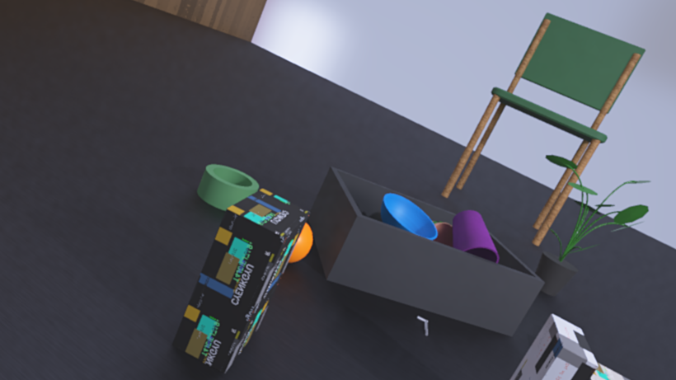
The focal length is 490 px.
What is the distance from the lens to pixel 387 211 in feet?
2.78

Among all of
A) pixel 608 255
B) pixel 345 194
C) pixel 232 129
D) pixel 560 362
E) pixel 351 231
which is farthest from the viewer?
pixel 608 255

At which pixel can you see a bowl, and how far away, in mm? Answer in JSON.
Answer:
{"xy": [406, 216], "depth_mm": 936}

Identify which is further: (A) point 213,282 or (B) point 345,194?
(B) point 345,194

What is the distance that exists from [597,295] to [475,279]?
868 mm

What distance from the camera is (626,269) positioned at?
2202 mm

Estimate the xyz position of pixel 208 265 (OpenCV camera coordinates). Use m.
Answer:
(-0.126, 0.073, 0.473)

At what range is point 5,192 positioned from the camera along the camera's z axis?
2.058 feet

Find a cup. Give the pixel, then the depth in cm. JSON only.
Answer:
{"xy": [473, 236], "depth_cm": 84.8}

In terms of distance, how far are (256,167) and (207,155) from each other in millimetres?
129

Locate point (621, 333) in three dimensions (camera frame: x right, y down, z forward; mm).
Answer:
(712, 361, 1223)

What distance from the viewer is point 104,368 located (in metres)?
0.44

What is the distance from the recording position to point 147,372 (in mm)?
452

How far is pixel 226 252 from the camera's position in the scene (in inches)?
18.37

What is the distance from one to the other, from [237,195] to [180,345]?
404 millimetres

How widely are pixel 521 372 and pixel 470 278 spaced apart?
0.28 meters

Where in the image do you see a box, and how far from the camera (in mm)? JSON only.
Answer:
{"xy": [239, 278], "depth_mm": 469}

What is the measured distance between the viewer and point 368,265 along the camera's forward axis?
795mm

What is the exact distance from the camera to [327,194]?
0.95m

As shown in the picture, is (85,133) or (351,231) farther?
(85,133)
